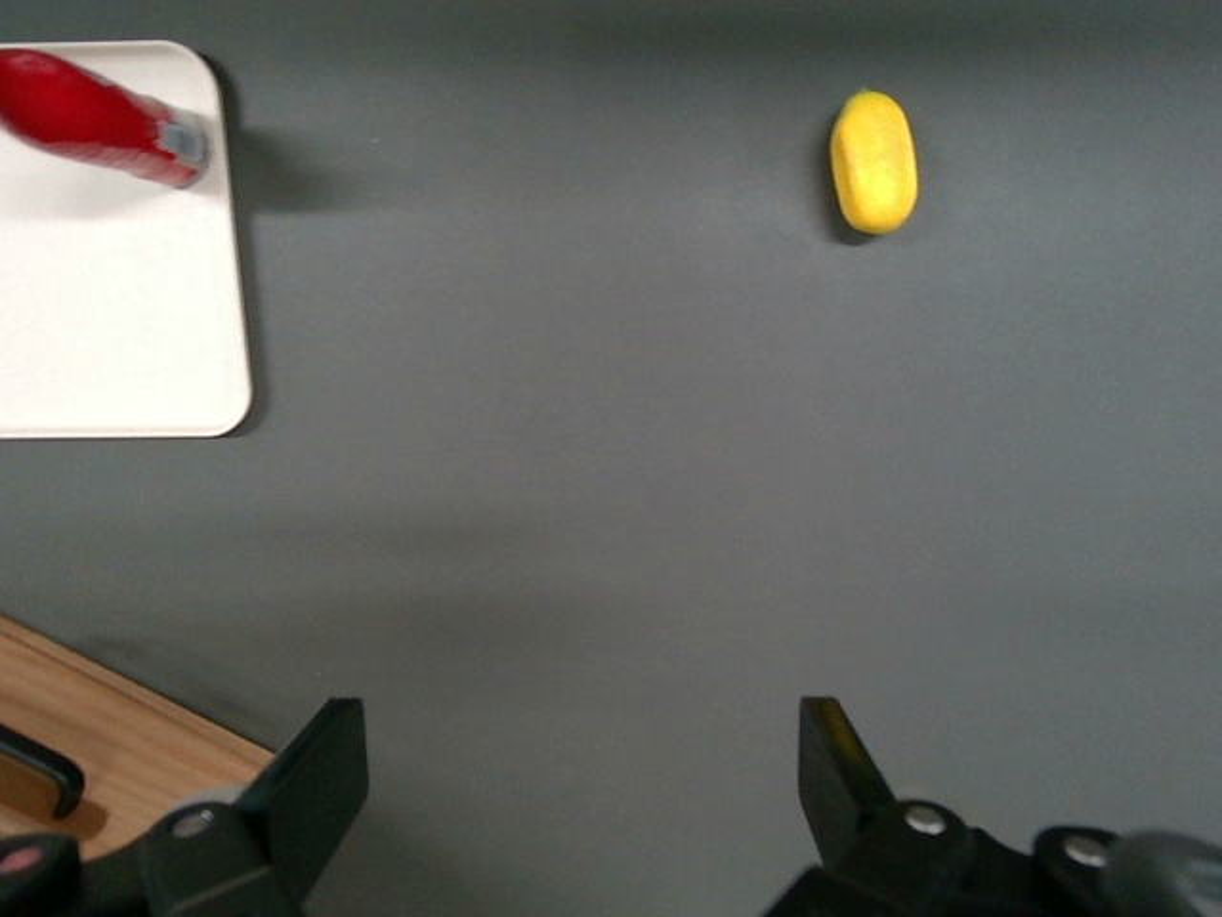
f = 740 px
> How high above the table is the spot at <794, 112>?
0.0 inches
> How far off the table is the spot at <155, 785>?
3.2 inches
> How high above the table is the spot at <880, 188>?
2.0 inches
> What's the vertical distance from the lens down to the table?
20.9 inches
